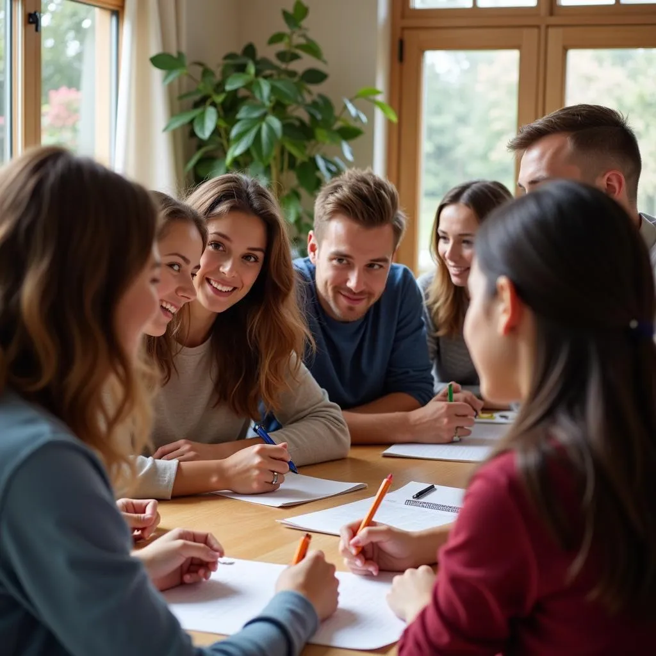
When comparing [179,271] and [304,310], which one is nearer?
[179,271]

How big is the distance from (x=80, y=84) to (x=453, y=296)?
6.15 ft

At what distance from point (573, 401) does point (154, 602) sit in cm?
45

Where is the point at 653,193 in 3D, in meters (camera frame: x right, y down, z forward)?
(1.64, -0.68, 4.50)

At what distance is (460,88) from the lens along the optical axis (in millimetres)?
4629

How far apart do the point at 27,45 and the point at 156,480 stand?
7.34 feet

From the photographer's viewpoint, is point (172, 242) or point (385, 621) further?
point (172, 242)

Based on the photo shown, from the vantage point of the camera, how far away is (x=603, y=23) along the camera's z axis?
14.4ft

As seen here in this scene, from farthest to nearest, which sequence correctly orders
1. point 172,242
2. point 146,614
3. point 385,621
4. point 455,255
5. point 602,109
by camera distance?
1. point 455,255
2. point 602,109
3. point 172,242
4. point 385,621
5. point 146,614

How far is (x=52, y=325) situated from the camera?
91 cm

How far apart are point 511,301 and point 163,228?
1.12 m

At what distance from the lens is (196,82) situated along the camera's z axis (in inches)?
162

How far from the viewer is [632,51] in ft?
14.5

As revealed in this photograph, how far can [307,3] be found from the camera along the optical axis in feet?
14.5

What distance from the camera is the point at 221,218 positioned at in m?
2.10

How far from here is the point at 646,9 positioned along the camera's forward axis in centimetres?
434

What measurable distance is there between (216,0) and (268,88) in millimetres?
789

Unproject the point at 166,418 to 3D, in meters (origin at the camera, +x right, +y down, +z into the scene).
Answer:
(-0.37, 0.20, 2.02)

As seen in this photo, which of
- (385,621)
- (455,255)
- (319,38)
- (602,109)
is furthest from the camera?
(319,38)

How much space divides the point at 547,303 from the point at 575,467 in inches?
6.3

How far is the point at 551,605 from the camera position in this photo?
0.85m

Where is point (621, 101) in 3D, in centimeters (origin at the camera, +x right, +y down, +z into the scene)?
(146, -113, 446)
